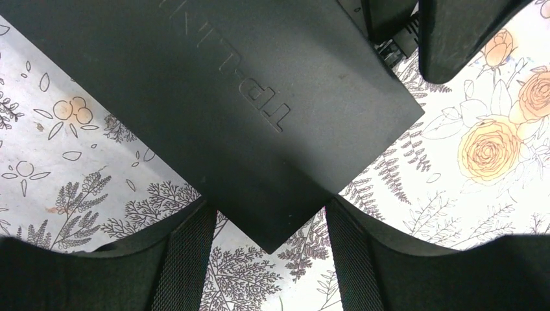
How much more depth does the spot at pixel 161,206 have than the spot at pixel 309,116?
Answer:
3cm
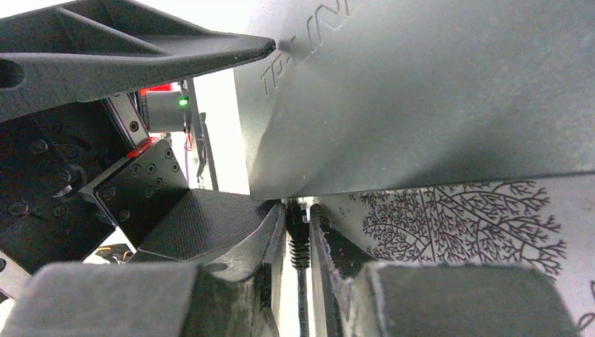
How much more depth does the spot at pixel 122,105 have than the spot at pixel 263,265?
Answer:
8cm
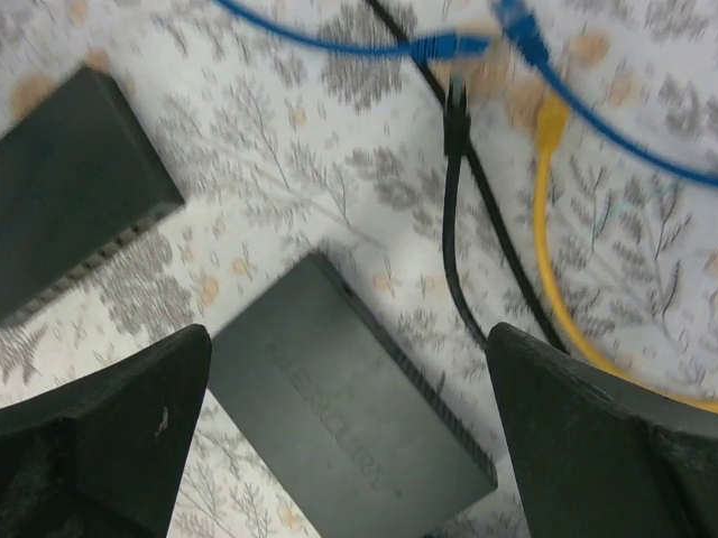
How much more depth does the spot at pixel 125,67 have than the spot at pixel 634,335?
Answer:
5cm
